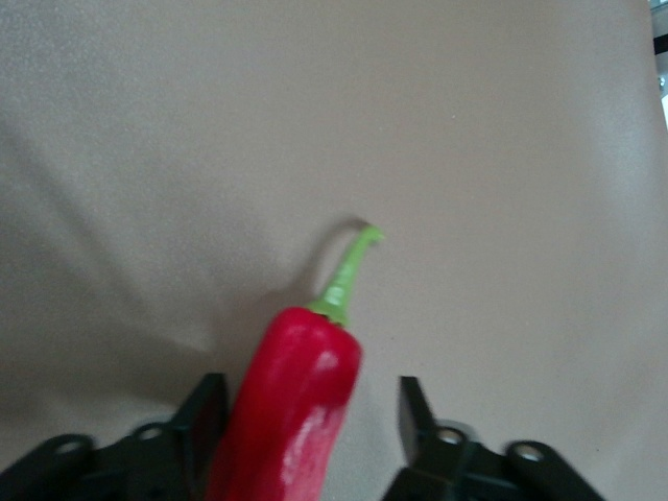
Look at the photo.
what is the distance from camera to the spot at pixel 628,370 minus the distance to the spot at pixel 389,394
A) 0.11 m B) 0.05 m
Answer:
A
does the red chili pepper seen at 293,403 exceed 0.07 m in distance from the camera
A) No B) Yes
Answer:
B
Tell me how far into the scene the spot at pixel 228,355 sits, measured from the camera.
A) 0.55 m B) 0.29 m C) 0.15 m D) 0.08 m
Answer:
C
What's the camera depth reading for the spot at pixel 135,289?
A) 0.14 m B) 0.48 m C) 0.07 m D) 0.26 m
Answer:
A
